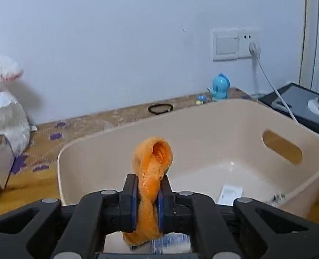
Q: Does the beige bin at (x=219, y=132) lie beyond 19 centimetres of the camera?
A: yes
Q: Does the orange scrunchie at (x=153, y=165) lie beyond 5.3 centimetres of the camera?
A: yes
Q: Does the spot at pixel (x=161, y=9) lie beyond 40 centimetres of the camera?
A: yes
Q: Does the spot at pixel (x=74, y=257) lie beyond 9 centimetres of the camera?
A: no
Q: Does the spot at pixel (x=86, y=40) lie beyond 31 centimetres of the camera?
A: yes
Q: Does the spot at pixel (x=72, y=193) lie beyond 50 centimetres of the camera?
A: no
